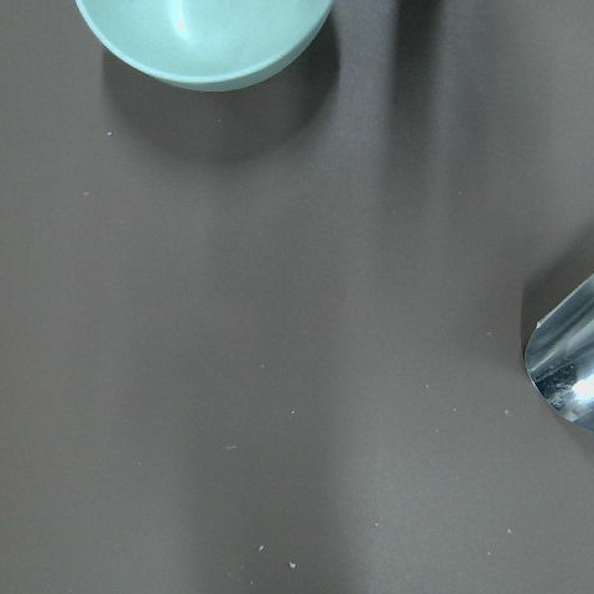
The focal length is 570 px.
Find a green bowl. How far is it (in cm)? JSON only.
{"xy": [192, 43], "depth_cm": 32.1}
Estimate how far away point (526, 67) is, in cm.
31.3
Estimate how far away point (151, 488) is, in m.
0.322
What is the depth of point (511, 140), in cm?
31.2
